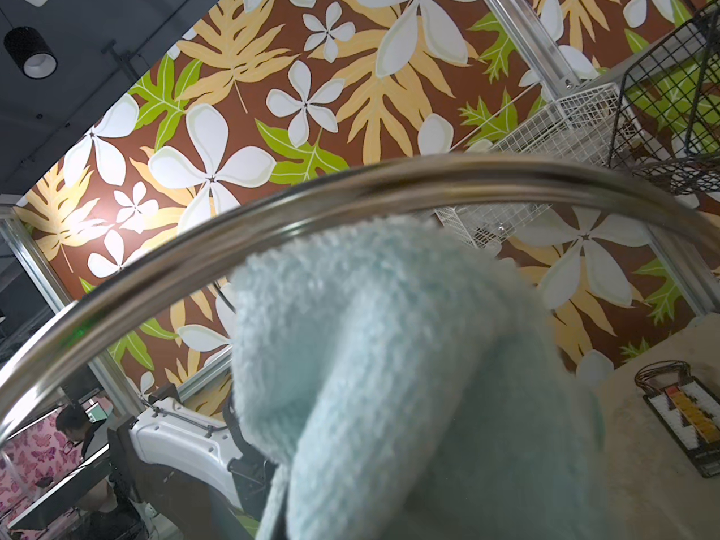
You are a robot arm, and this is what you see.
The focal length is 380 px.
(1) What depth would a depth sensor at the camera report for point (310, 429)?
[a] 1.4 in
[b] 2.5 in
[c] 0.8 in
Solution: b
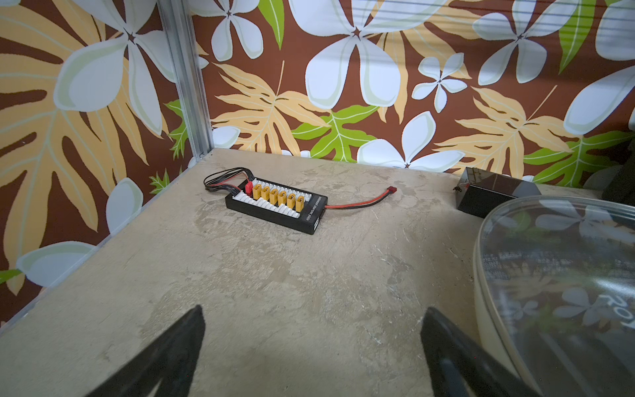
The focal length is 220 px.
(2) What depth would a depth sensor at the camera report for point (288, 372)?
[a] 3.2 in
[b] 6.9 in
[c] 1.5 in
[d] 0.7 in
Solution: b
